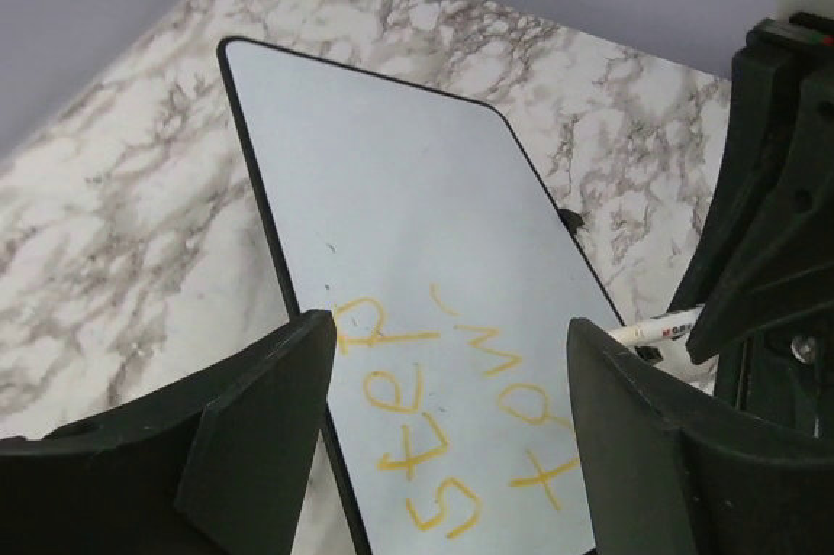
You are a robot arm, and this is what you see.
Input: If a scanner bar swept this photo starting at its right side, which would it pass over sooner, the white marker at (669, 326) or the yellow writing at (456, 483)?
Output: the white marker
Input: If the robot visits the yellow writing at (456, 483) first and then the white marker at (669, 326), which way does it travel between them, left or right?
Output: right
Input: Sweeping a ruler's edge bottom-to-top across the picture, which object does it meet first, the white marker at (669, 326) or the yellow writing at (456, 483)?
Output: the yellow writing
